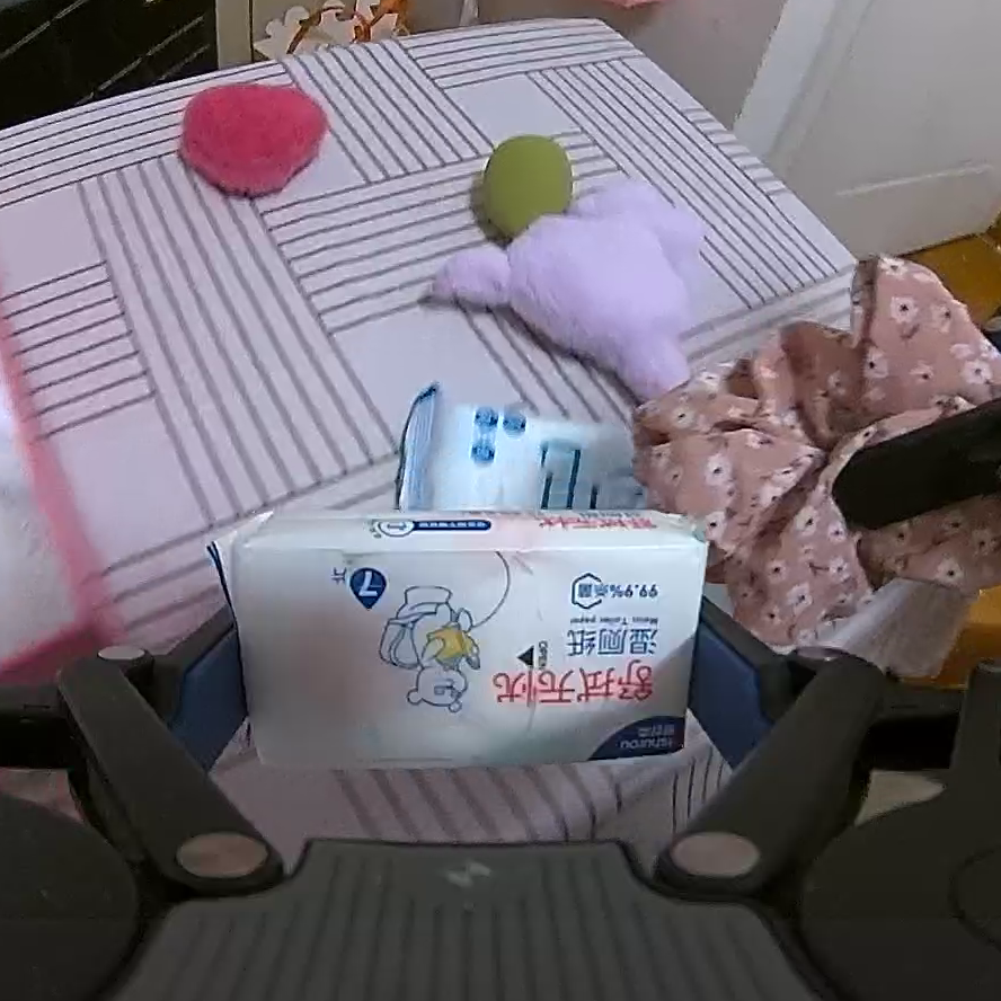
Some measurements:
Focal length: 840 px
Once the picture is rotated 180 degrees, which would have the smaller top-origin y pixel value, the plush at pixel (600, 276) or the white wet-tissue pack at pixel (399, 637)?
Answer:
the white wet-tissue pack
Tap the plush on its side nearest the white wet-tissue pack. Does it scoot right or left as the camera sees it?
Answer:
right
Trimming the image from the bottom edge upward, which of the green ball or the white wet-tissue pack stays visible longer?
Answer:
the green ball
